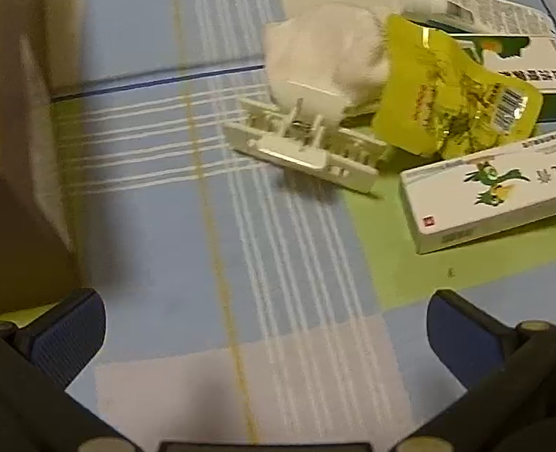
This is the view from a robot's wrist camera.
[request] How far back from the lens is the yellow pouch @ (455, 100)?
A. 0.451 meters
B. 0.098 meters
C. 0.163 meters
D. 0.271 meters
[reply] D
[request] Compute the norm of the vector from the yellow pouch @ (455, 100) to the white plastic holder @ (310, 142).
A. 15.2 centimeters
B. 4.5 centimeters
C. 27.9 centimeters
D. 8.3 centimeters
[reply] D
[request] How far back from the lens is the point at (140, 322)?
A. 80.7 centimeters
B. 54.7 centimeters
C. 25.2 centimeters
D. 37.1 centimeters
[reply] C
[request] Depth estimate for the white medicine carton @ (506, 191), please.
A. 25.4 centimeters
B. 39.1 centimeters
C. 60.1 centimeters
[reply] A
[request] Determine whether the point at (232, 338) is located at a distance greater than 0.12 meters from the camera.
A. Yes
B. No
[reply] A
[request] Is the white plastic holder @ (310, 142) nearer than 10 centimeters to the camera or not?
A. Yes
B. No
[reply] B
